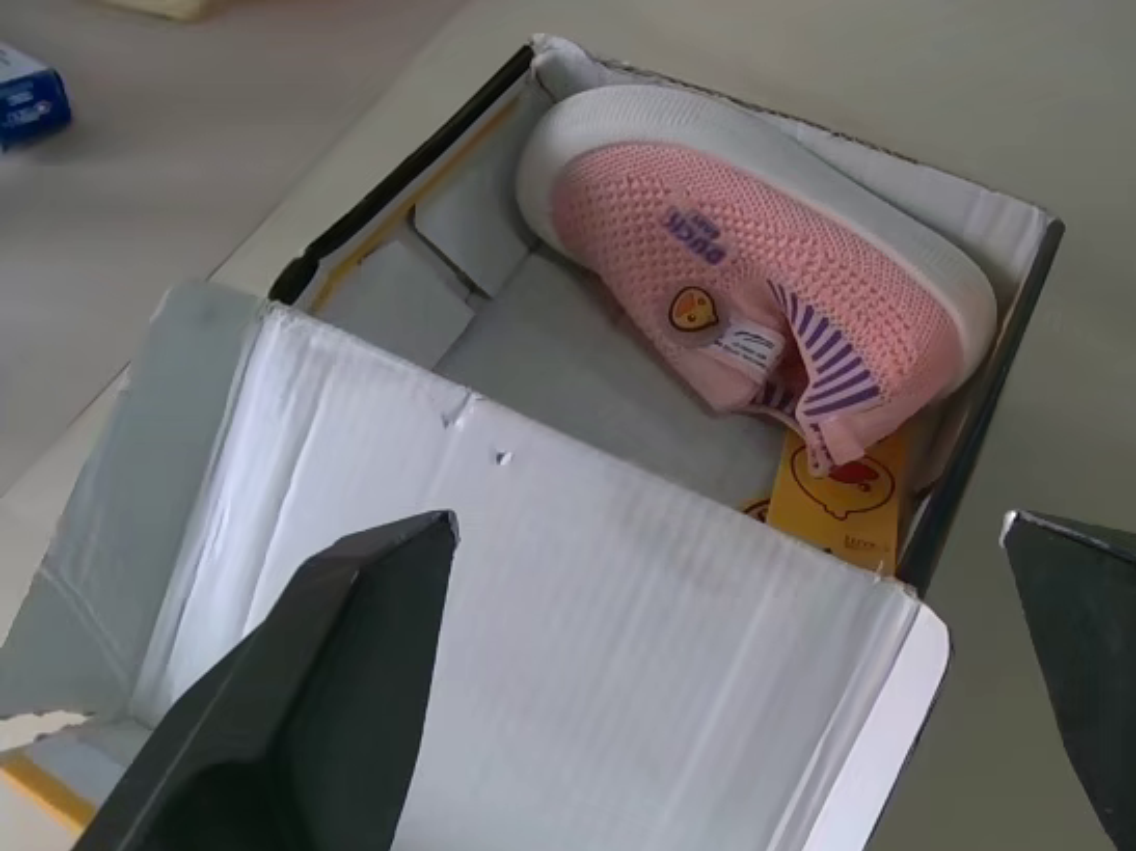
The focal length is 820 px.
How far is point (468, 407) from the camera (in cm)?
18.3
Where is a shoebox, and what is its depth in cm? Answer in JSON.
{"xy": [680, 704], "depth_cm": 17.5}
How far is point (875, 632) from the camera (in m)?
0.165
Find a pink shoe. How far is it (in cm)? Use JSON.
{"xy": [815, 310], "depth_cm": 24.0}
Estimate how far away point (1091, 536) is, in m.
0.085
